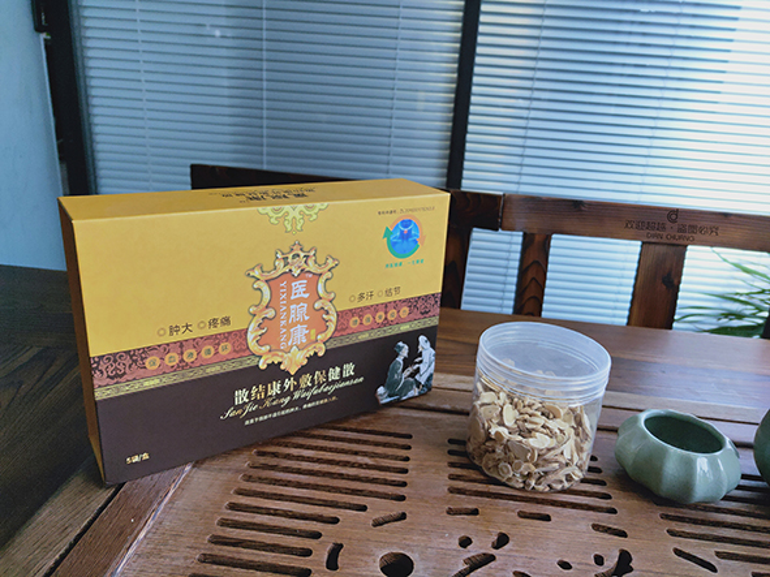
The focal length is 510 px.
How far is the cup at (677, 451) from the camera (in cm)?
36.7
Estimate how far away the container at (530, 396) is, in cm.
37.8
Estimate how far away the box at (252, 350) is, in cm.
40.3
